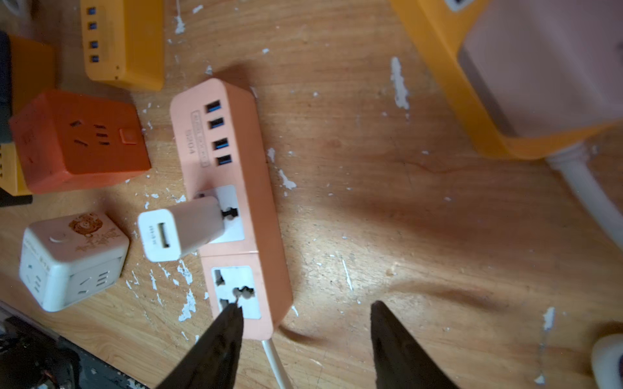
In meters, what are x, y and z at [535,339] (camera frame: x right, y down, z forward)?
(0.123, 0.075, 0.116)

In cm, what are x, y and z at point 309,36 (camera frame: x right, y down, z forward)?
(0.3, -9.2, 14.0)

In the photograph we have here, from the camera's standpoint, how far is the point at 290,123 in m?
0.151

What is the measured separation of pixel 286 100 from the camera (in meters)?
0.150

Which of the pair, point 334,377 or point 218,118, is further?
point 334,377

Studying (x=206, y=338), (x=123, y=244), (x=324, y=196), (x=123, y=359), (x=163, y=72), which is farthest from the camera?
(x=123, y=359)

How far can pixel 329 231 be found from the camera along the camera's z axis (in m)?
0.151

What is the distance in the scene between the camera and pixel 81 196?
0.822 ft

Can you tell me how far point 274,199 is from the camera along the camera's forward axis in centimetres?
16.3

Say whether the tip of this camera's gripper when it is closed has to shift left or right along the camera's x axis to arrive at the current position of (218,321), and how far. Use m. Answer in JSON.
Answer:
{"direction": "left", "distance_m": 0.034}

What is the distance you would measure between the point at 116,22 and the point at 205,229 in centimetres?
15.7

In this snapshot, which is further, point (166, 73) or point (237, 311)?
point (166, 73)

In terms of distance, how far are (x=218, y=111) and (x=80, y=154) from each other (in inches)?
4.55

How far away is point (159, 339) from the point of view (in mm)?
230

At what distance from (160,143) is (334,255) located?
17.8 cm

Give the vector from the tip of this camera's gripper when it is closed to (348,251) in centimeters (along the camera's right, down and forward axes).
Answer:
(2.9, -1.2, 5.2)

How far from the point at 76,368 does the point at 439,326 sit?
45.4 centimetres

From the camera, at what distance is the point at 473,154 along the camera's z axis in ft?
0.383

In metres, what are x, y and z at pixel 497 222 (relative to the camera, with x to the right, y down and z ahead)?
(0.103, 0.016, 0.116)

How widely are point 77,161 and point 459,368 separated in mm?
284

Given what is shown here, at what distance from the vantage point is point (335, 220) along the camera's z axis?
148 mm

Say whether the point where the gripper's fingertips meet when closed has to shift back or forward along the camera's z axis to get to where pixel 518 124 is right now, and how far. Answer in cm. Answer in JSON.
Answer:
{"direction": "back", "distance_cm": 1.7}

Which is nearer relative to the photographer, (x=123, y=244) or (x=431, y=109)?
(x=431, y=109)

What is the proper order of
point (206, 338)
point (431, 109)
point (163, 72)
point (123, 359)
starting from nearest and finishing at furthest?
point (206, 338), point (431, 109), point (163, 72), point (123, 359)

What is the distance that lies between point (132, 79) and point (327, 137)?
15.7 cm

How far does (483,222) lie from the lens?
0.389ft

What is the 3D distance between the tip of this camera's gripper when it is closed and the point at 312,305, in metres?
0.073
